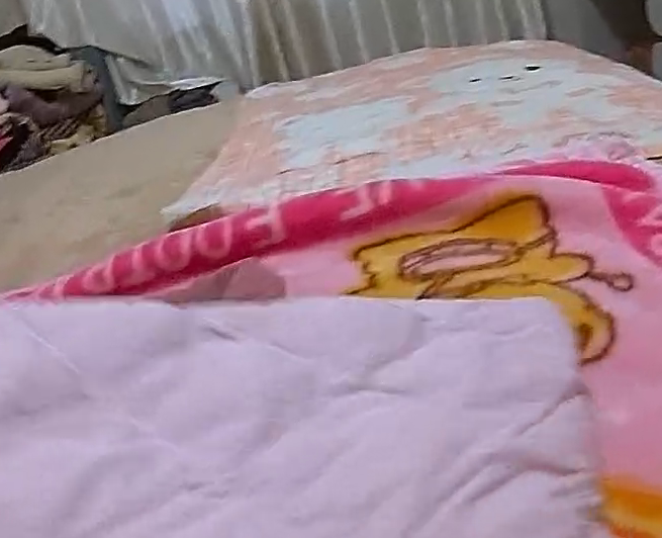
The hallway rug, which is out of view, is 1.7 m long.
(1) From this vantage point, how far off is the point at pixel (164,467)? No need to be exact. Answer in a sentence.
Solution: The camera sees the point at pixel (164,467) at a depth of 0.20 m.
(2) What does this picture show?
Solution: It shows several soft blankets or covers spread out in a room, including a plain pale pink quilted one in front and a bright pink one with a yellow cartoon figure behind it.
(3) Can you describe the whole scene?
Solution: A pale pink quilted cover fills the foreground, lying over a pink blanket with a yellow cartoon figure and pale lettering on a darker pink band. Behind it is a peach-and-white patterned cover on a beige surface. Pale curtains hang at the back, and a pile of fabric items sits at the upper left.
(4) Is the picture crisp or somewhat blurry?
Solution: Somewhat blurry
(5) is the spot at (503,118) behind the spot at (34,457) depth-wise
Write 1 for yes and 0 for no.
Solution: 1
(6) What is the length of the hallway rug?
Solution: 1.7 m
